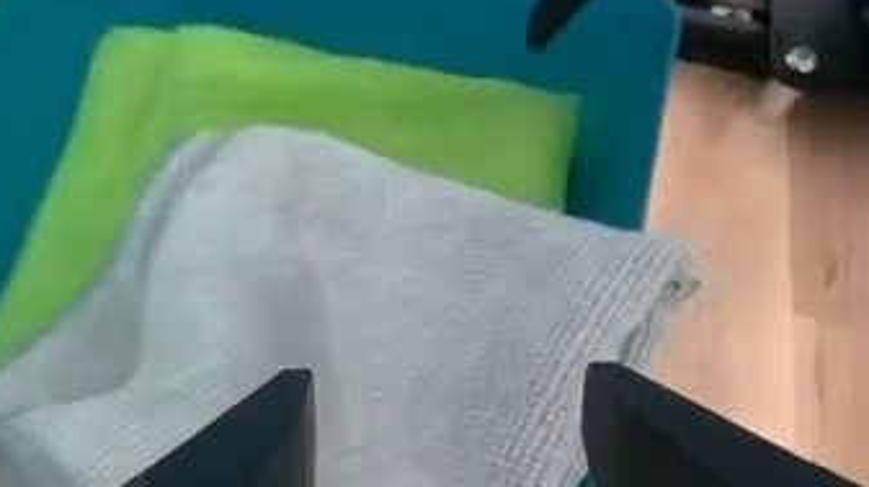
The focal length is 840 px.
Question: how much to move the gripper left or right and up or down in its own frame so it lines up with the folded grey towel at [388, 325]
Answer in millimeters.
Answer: 6 to the left and 27 down

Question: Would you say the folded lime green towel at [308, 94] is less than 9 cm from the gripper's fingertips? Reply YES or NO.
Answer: NO

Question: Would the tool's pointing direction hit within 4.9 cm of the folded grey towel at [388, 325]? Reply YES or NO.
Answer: YES

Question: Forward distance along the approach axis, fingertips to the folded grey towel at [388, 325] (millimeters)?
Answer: 83

